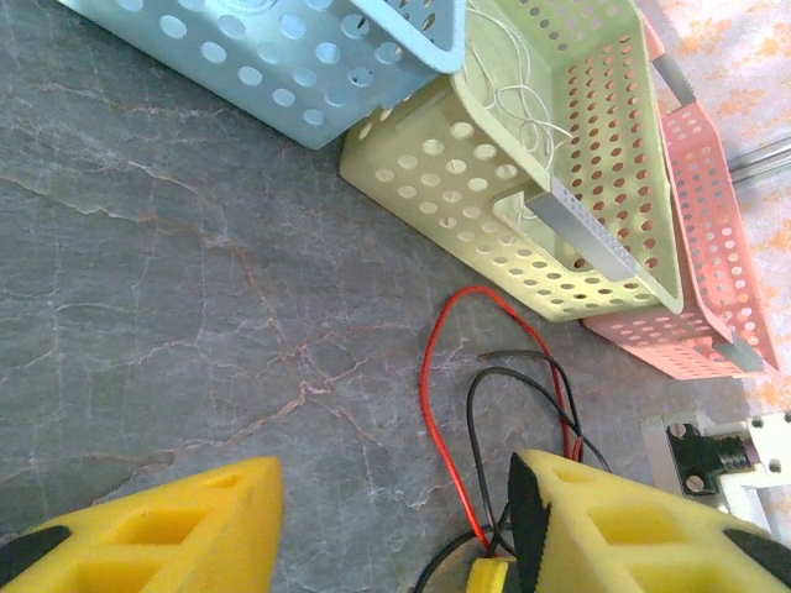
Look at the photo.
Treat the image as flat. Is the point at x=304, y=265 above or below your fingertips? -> above
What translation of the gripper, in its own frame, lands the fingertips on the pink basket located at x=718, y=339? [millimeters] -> right: 227mm / down: 102mm / forward: 227mm
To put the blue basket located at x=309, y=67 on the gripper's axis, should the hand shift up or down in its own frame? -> up
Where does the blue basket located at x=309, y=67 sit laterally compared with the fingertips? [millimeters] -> left: 32mm
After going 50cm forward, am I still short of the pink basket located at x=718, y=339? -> nope
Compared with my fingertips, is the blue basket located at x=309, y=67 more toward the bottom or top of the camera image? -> top
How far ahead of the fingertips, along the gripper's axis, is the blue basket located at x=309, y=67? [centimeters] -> roughly 12.4cm
